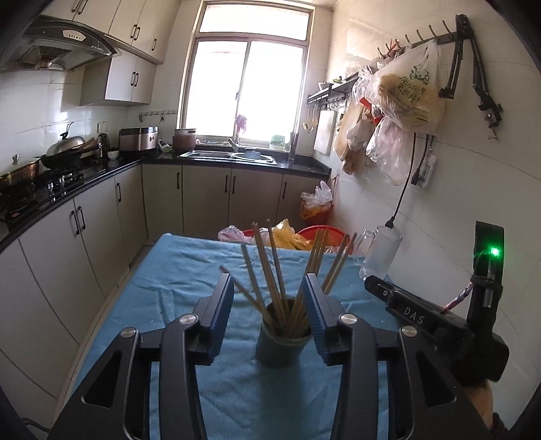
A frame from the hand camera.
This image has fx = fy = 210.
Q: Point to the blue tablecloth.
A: x=189, y=271
